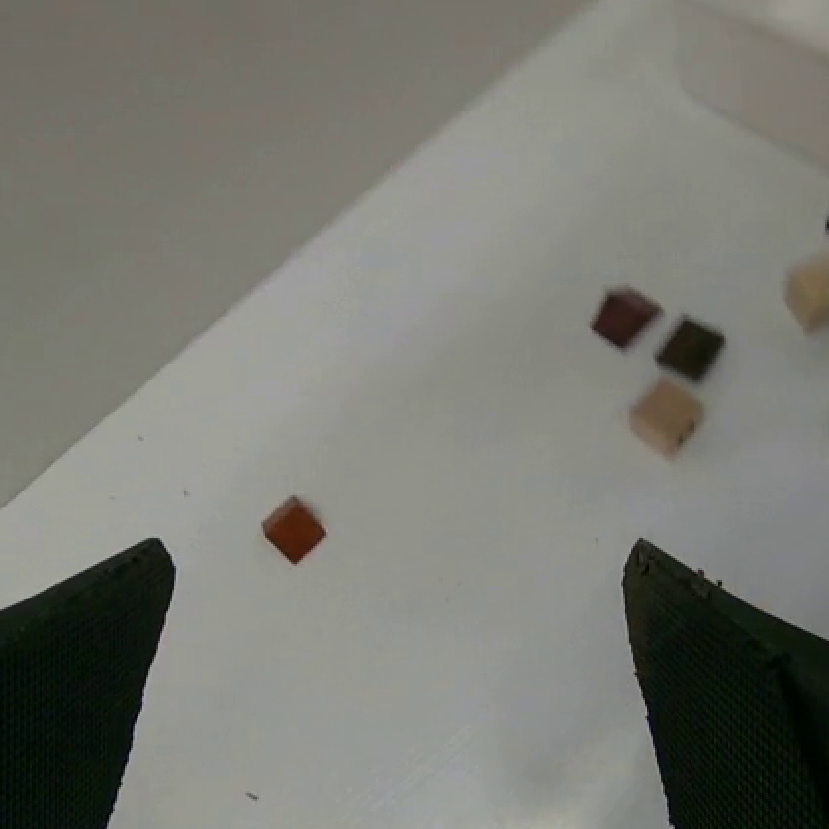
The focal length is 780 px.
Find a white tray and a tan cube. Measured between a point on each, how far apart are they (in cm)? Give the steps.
White tray: at (768, 54), depth: about 48.5 cm
Tan cube: at (667, 414), depth: about 44.9 cm
Offset across the image: about 24.2 cm
Depth offset = 48.5 - 44.9 = 3.6 cm
Total distance = sqrt(offset across the image^2 + depth offset^2) = sqrt(24.2^2 + 3.6^2) = 24.5 cm
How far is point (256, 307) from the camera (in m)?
0.596
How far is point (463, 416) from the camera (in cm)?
51.5
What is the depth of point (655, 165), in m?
0.553
